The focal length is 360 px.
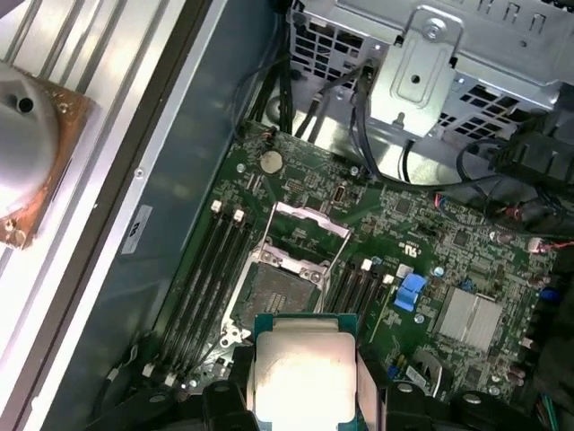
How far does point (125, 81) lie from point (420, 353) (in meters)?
0.362

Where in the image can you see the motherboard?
(430,242)

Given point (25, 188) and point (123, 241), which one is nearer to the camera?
point (123, 241)

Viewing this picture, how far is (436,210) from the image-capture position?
31.5 centimetres

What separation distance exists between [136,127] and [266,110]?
0.189 meters

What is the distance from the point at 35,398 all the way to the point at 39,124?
0.246m

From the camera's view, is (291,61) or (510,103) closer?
(510,103)

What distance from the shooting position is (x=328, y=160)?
318 mm

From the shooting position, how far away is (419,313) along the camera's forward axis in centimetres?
30.8

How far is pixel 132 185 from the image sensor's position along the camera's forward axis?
166mm

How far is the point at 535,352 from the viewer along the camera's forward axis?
0.970ft

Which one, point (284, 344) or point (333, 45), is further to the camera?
point (333, 45)

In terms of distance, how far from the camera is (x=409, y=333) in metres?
0.307

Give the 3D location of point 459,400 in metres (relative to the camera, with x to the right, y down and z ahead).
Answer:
(0.051, 0.053, 0.104)

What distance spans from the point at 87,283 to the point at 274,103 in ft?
0.779

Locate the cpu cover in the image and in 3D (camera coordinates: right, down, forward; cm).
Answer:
(309,215), at (1.8, -0.2, 26.3)

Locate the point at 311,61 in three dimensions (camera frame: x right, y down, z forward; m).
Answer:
(0.023, -0.137, 0.308)

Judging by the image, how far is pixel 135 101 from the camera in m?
0.345

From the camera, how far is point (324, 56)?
292 mm
